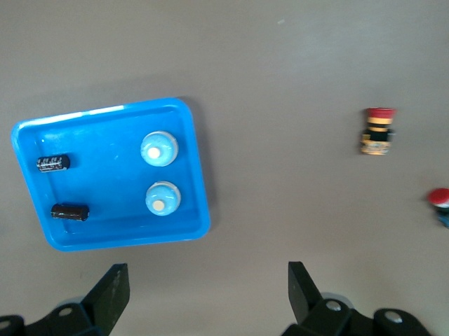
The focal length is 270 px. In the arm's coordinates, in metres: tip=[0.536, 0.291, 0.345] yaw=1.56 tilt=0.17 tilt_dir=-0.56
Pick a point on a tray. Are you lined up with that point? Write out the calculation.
Tray: pixel (108, 178)
Where the gripper would land: (235, 153)
Gap right in the image ≈ -0.244 m
Gap up in the image ≈ -0.049 m
Image right, in the arm's axes = (cos(yaw), sin(yaw)) = (cos(1.56), sin(1.56)) = (0.011, 1.000)
Image up, in the arm's axes = (-sin(yaw), cos(yaw)) = (-1.000, 0.011)
Move = gap right × image right + gap up × image up = -0.244 × (0.011, 1.000) + (-0.049) × (-1.000, 0.011) = (0.046, -0.245) m
Goal = tip + move = (0.536, 0.291) + (0.046, -0.245) = (0.582, 0.046) m
Distance to move = √(0.046² + (-0.245)²) = 0.249 m
Lined up (within 0.02 m)? 0.249 ≥ 0.02, so no
